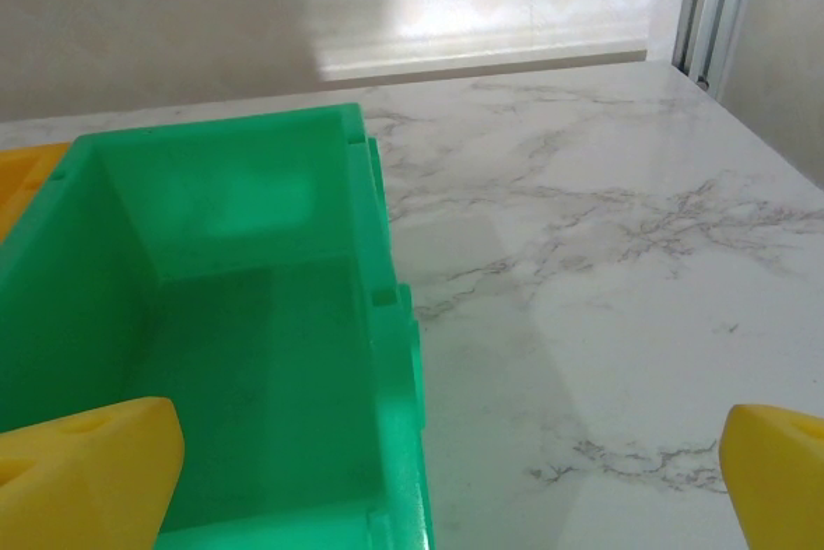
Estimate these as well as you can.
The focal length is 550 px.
Question: I need the distance between the fingertips and the orange bin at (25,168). A rough figure will do.
Answer: about 22 cm

